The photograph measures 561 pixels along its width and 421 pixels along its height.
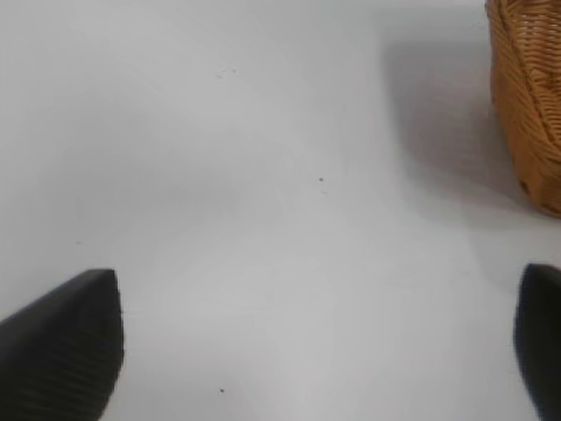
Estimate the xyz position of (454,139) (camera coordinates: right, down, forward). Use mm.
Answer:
(140, -57, 478)

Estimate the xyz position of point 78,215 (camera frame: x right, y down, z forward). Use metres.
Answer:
(-0.138, 0.003, 0.432)

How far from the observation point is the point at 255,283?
0.40 metres

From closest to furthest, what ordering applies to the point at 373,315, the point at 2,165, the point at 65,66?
the point at 373,315 → the point at 2,165 → the point at 65,66

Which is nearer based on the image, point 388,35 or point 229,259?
point 229,259

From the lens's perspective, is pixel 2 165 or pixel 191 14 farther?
pixel 191 14

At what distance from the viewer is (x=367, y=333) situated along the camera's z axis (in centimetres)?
38.2

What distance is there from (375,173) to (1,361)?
0.39 meters

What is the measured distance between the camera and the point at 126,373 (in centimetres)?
36.7

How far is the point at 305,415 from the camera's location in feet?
1.16

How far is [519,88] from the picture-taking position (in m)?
0.41

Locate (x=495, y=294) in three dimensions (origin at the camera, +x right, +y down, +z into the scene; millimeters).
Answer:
(143, 56, 398)

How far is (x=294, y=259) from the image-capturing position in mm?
412

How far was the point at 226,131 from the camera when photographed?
48.0 centimetres

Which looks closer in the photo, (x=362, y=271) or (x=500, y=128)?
(x=362, y=271)

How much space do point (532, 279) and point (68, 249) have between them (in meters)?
0.35

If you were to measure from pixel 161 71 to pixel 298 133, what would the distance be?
0.13 metres

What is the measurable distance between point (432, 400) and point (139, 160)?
266 mm

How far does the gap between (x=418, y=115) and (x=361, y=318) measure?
0.19 metres

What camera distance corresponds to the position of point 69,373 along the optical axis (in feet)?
0.34

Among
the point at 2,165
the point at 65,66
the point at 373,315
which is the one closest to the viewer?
the point at 373,315

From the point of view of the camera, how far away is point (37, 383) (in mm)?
95

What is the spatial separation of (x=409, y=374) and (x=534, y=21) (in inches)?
12.30
